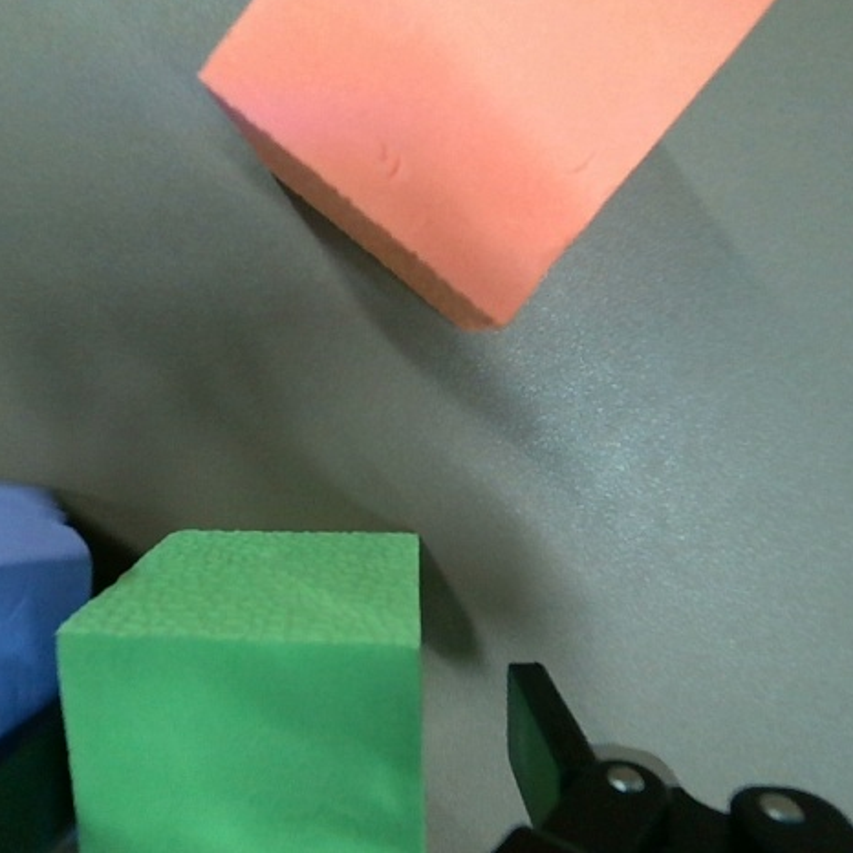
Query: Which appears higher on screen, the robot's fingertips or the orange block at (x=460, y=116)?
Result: The orange block at (x=460, y=116).
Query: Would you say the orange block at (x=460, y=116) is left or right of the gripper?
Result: Right.
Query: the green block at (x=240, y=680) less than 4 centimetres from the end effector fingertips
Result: No.
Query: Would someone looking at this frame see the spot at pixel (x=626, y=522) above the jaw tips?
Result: Yes.
